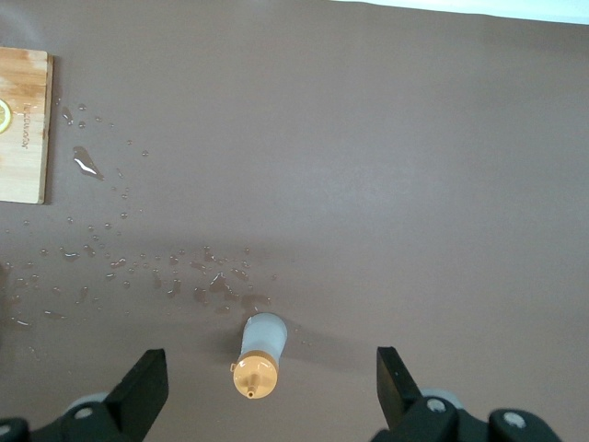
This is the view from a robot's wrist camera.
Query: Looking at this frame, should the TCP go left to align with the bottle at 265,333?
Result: Yes.
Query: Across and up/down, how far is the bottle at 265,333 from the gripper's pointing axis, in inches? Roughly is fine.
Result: 1 left / 5 down
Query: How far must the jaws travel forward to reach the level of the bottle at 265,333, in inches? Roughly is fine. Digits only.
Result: 13
